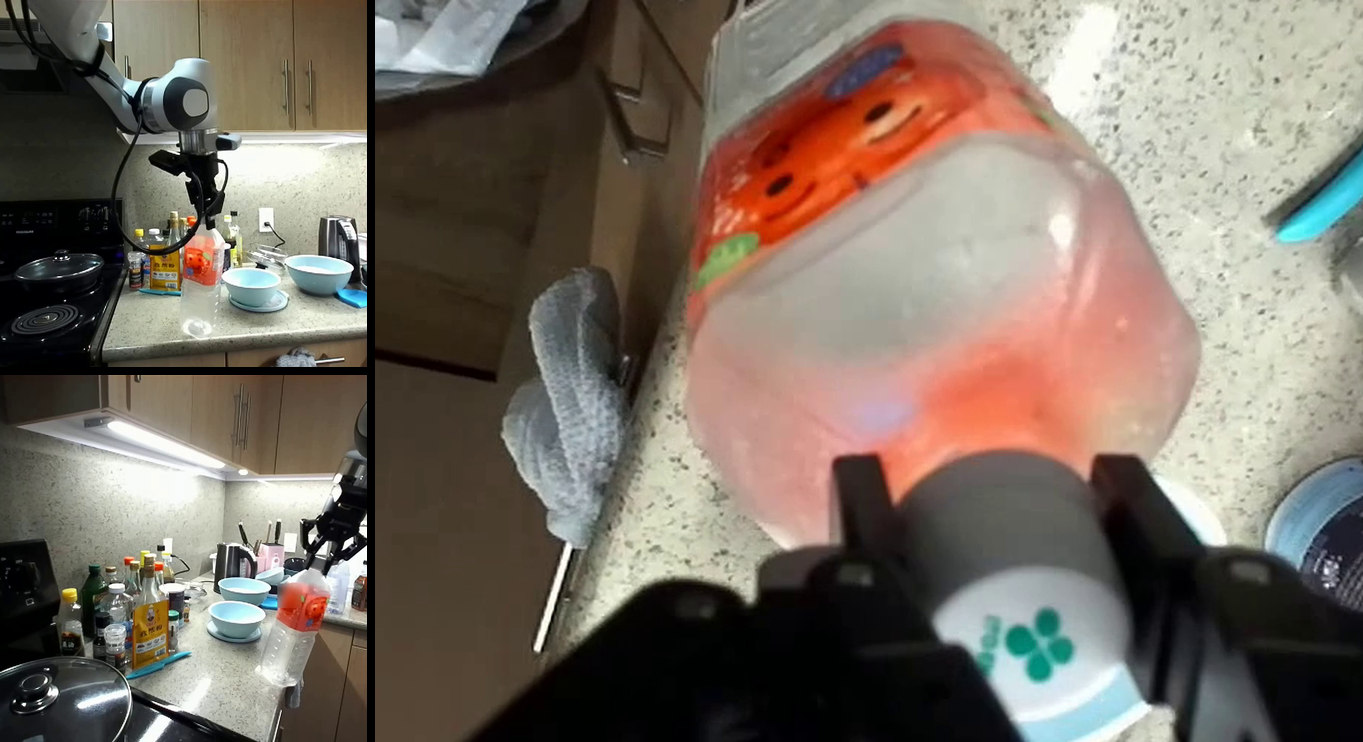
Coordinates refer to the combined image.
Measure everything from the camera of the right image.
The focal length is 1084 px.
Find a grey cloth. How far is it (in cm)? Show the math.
Position in the image: (567, 403)
Edge pixels: (545, 510), (605, 272)
Span in the image = √((605 - 545)² + (510 - 272)²) = 245 px
Real span ≈ 14.3 cm
Distance from the camera = focal length × real span / span in the image = 1084 × 14.3 / 245 = 63.3 cm
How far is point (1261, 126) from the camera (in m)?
0.49
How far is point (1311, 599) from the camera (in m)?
0.12
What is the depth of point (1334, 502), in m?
0.59
